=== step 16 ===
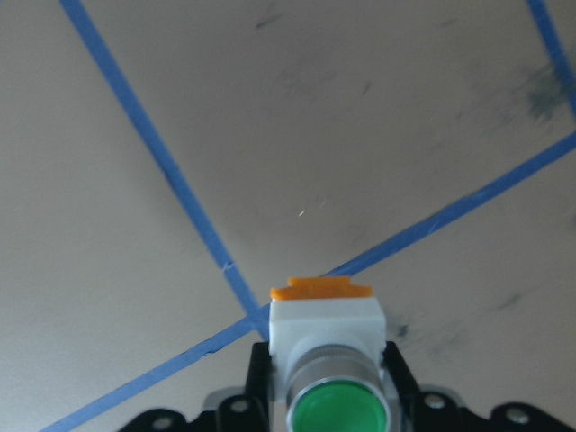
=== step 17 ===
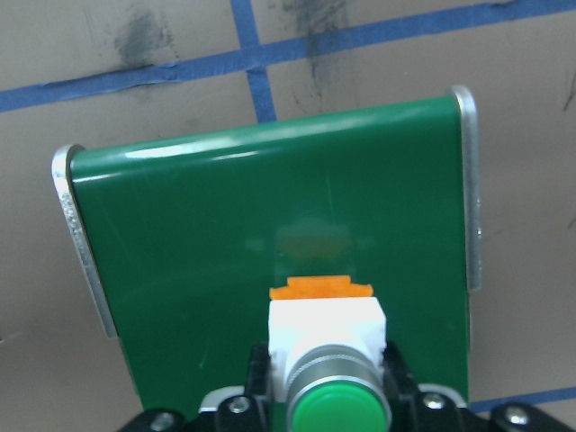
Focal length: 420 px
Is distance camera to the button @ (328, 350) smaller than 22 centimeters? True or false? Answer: true
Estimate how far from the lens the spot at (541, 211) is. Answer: The camera is 23.9 centimeters from the spot at (541, 211).
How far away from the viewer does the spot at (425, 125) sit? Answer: Depth: 15.7 centimeters.
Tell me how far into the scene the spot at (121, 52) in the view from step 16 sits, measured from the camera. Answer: The camera is 24.0 centimeters from the spot at (121, 52) in the view from step 16.
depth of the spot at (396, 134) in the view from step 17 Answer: Estimated at 15.8 centimeters.
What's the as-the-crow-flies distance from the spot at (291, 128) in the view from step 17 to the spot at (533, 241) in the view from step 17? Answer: Somewhere around 17.3 centimeters.
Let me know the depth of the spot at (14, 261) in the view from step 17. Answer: Close to 24.8 centimeters.
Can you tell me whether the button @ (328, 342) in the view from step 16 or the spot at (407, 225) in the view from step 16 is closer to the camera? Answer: That would be the button @ (328, 342) in the view from step 16.
